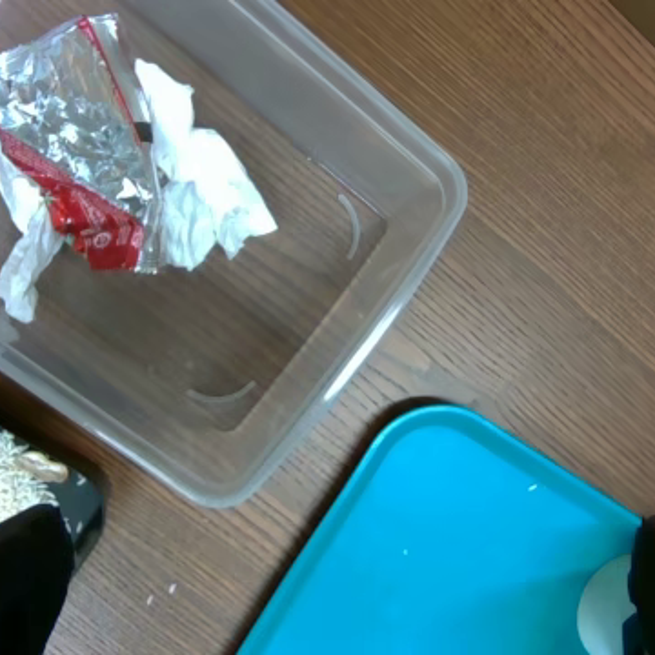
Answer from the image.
Should the gripper go up or down in the onboard camera view so it's aimed squarely at the crinkled red-and-silver wrapper at (53, 90)?
Options: down | up

up

After a 11 cm push forward along its pointing axis, is the end effector still shy of the crinkled red-and-silver wrapper at (53, 90)?
Options: Yes | No

Yes

I need to center on the crinkled red-and-silver wrapper at (53, 90). Shift left or right?
Options: left | right

left

